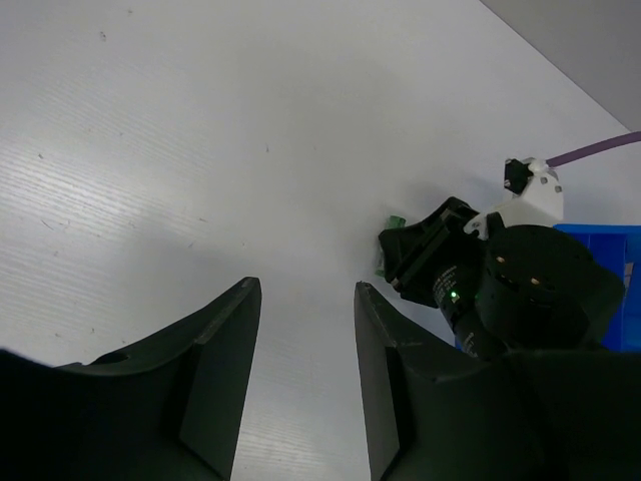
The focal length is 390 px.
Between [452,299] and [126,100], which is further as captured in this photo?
[126,100]

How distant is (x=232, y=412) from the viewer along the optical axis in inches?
4.33

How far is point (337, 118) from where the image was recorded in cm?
42.7

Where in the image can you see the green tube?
[390, 224]

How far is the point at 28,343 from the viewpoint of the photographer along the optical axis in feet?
1.05

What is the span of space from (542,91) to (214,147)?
0.47 m

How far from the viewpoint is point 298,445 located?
421 mm

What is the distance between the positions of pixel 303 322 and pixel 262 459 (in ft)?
0.48

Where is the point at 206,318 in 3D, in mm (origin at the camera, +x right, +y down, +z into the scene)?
(-29, 19, 102)

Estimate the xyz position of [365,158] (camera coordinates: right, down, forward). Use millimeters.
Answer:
(50, -96, 442)

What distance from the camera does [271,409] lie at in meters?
0.41

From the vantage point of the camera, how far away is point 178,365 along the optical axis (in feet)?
0.23

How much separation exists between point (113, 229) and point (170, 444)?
0.32 m

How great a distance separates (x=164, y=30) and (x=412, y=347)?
1.253 feet

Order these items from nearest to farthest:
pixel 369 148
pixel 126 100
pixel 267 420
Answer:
pixel 126 100, pixel 267 420, pixel 369 148

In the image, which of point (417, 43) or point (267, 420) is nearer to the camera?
point (267, 420)

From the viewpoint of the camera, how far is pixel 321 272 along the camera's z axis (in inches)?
16.71

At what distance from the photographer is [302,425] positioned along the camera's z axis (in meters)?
0.42
